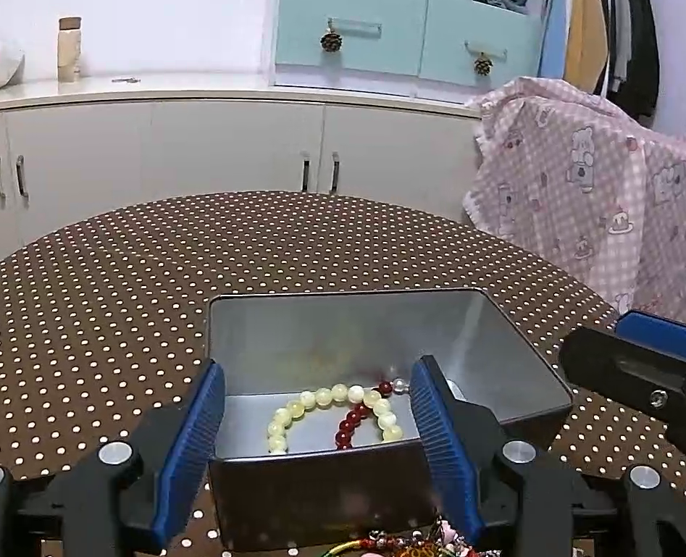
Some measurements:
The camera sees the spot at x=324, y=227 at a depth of 436mm.
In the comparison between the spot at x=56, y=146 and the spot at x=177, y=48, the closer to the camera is the spot at x=56, y=146.
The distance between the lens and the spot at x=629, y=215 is 685mm.
